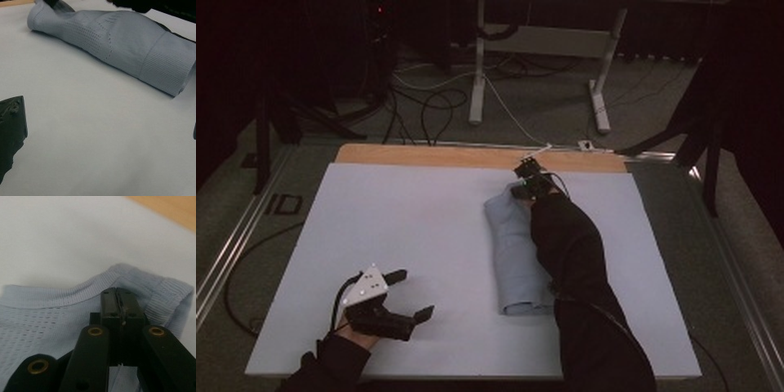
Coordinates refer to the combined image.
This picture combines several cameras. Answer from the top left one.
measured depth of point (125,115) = 0.200 m.
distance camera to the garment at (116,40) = 0.256 m.
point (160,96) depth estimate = 0.233 m.
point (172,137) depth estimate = 0.186 m.
